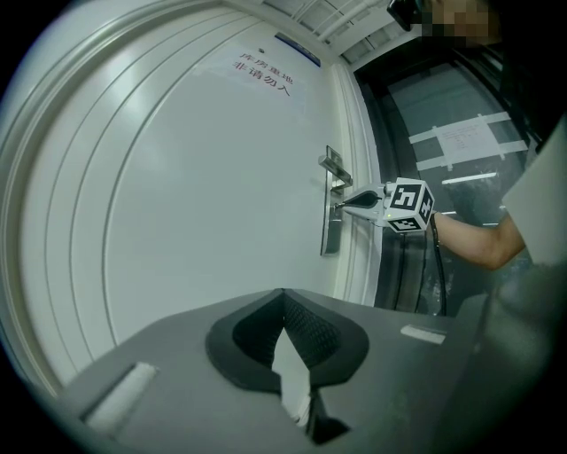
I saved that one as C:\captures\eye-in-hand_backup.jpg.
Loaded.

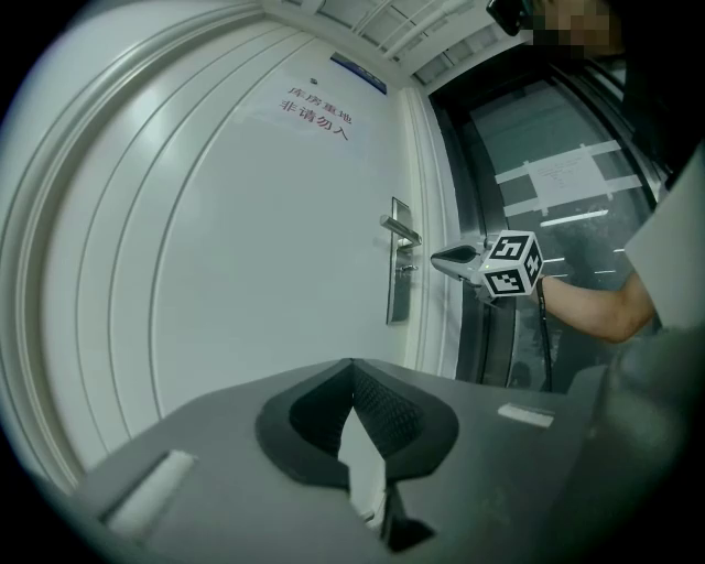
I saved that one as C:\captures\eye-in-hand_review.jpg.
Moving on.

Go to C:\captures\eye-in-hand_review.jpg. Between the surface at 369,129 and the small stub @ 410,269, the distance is 17.4 inches.
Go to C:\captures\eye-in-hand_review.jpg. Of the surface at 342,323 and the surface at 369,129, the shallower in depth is the surface at 342,323.
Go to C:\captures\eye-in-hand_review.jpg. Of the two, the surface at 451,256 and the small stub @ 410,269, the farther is the small stub @ 410,269.
